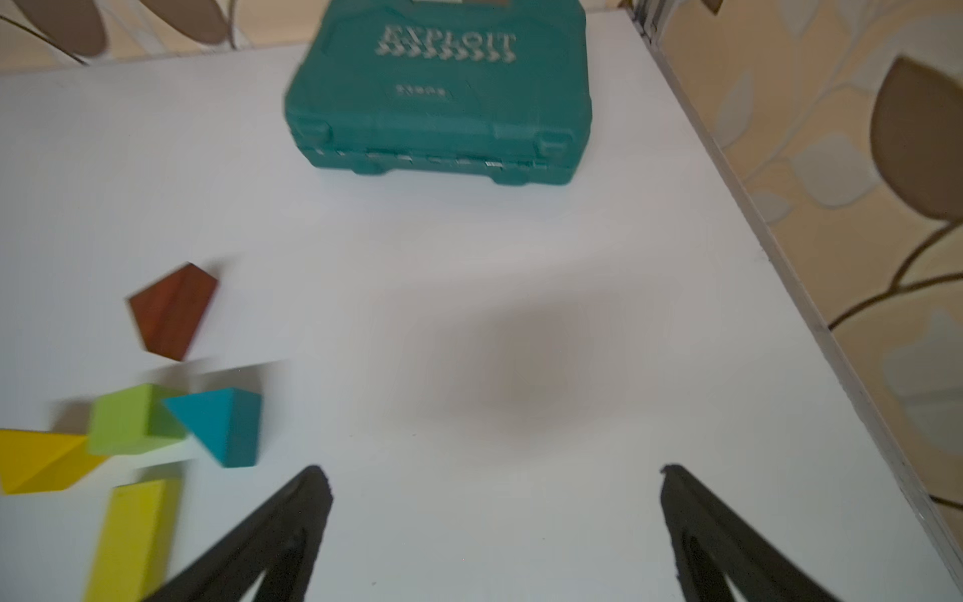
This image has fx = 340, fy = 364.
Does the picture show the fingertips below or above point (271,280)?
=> below
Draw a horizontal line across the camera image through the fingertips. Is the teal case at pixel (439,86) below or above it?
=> above
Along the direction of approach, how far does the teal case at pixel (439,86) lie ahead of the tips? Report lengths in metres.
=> 0.262 m
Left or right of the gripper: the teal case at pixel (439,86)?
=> left
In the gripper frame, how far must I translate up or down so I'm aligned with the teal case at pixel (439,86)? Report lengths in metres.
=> up: 0.108 m
